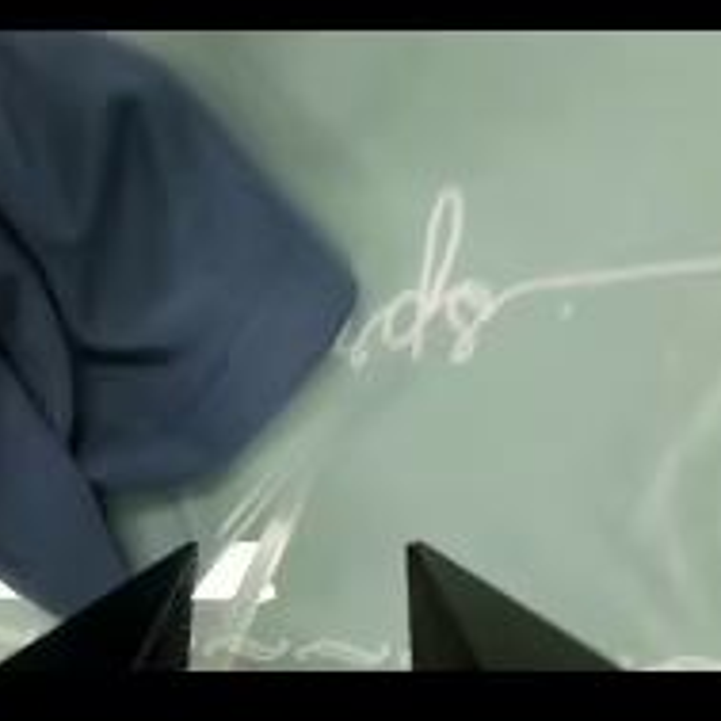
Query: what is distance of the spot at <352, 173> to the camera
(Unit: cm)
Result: The camera sees the spot at <352, 173> at a depth of 23.2 cm.
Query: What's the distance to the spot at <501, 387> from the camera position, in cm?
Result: The spot at <501, 387> has a depth from the camera of 24.0 cm.
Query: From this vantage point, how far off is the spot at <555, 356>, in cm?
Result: Measured from the camera, the spot at <555, 356> is 23.3 cm away.
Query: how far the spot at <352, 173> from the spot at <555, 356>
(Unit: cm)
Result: As the crow flies, the spot at <352, 173> to the spot at <555, 356> is 7.1 cm.
